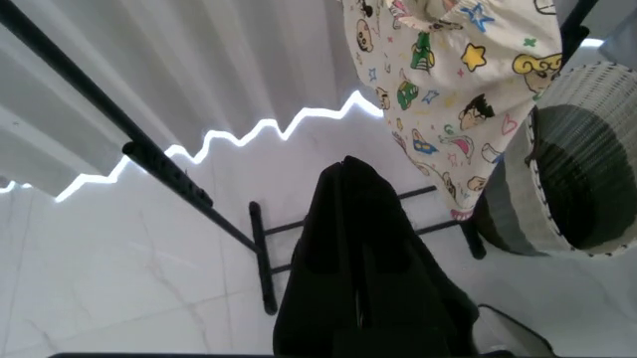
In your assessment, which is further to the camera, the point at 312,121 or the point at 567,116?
the point at 312,121

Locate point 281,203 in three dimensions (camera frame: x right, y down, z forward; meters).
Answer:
(-0.137, 0.078, 1.186)

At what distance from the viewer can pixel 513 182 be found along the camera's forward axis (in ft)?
2.589

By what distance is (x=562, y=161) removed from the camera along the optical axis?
3.418ft

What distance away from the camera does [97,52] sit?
0.869 metres

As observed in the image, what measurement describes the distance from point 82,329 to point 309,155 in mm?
945

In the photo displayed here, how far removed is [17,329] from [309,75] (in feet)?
4.210

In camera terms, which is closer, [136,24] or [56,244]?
[136,24]

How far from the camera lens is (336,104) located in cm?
131.1

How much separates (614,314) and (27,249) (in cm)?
193.5

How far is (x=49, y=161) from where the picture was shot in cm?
117.4

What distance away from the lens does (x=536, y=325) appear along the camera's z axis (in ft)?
3.232

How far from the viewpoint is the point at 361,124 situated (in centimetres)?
126.9

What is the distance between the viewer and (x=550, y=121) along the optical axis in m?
0.971

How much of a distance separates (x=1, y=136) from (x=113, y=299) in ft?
2.046

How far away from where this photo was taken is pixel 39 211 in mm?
1191

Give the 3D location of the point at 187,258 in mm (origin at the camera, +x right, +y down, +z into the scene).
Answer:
(-446, 259, 1099)

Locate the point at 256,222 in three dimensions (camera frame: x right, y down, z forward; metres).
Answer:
(-0.219, 0.142, 1.139)

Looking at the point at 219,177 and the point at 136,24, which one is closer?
the point at 136,24

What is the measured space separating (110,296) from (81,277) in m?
0.136

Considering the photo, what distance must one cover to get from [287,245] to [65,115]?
33.06 inches
